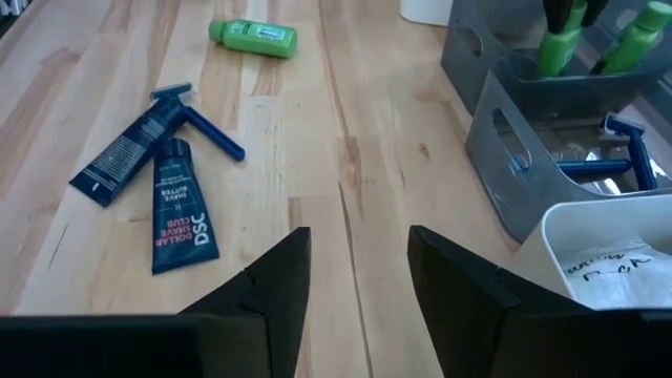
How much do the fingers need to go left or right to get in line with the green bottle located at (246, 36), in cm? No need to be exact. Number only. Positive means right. -11
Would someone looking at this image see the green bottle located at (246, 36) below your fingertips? no
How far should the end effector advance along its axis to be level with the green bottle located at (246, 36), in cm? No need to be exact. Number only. 32
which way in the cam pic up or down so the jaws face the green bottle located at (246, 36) up
